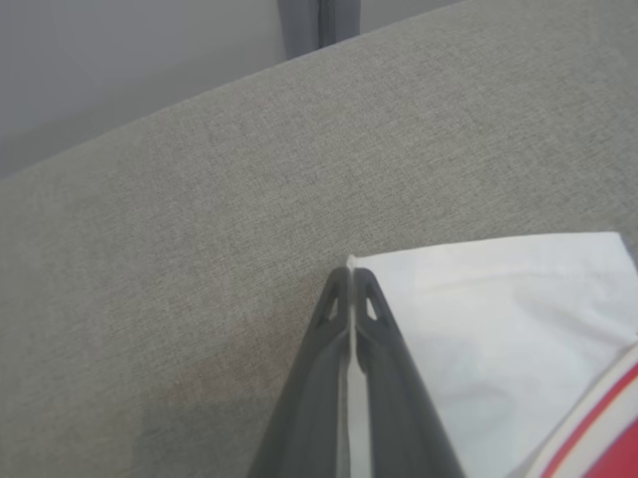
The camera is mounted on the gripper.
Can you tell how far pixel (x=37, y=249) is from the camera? 6 inches
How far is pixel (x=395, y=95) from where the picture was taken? 7 inches
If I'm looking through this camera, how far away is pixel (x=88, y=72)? 14 inches
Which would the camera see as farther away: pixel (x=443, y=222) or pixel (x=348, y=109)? Pixel (x=348, y=109)
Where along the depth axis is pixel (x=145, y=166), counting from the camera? 7 inches
